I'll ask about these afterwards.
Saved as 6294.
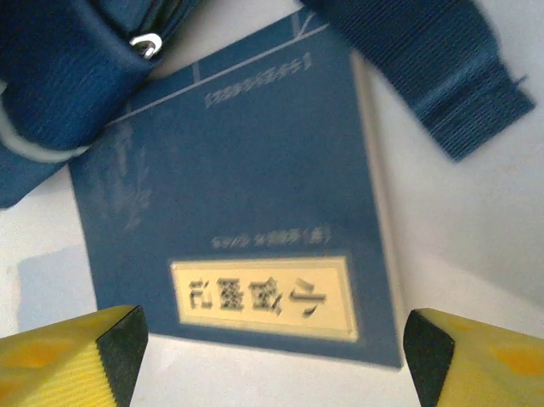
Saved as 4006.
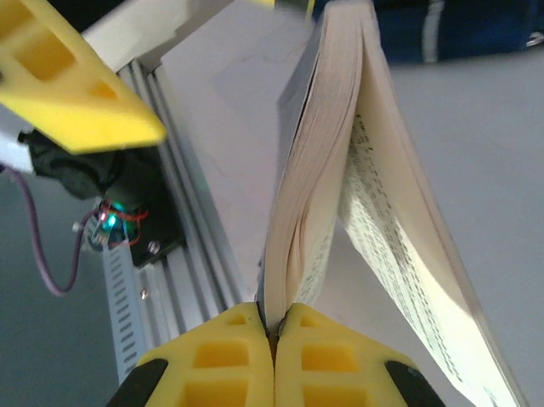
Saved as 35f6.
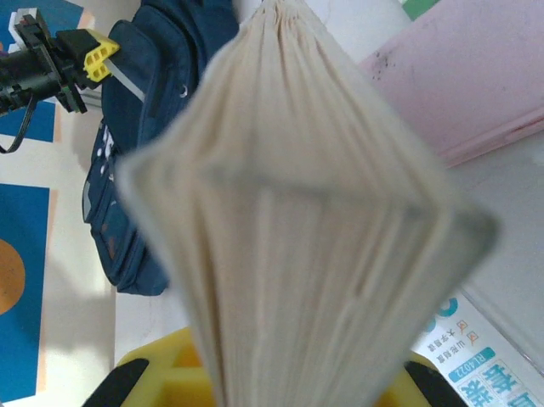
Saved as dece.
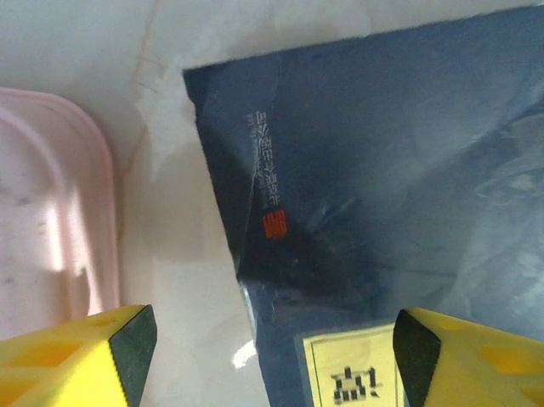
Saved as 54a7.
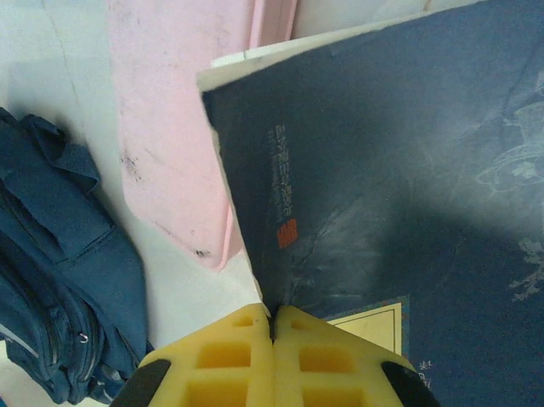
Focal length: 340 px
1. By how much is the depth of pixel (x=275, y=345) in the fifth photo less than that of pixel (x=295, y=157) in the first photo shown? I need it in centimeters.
5.1
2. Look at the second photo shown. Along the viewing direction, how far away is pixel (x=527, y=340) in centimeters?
21.3
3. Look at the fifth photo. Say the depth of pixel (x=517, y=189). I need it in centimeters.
10.9
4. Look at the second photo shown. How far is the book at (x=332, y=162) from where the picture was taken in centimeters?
7.1
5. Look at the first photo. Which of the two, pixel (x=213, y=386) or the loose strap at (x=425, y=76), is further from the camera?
pixel (x=213, y=386)
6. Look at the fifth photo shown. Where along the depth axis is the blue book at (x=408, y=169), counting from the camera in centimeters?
11.5
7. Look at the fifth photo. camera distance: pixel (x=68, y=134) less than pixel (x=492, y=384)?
No.
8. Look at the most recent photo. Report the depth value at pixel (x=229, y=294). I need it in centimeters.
23.9
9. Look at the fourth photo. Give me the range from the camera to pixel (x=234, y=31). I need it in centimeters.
8.0
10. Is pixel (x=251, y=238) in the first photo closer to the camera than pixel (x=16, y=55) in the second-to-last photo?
No.
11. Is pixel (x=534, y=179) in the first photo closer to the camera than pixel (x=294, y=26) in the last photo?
Yes.
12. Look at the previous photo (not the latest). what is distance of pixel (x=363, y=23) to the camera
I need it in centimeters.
7.9
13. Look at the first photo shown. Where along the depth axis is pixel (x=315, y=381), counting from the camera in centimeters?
14.5
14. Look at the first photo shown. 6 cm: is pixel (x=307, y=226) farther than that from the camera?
Yes.
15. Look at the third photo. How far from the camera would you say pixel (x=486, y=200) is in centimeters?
18.8
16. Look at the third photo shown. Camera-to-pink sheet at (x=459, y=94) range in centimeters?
17.7
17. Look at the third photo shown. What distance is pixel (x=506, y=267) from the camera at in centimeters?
17.8
